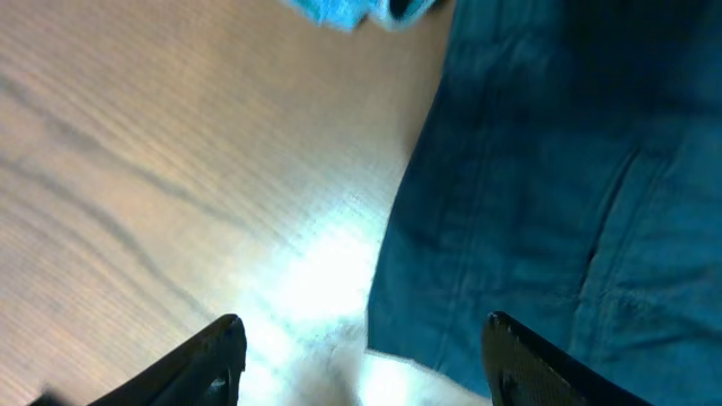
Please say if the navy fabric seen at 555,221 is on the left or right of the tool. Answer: right
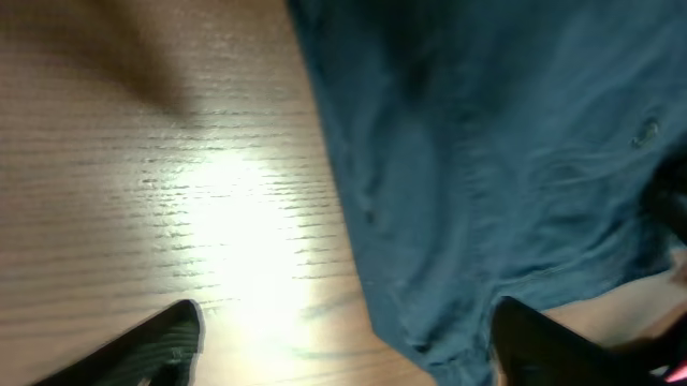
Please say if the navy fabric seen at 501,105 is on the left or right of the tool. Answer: right
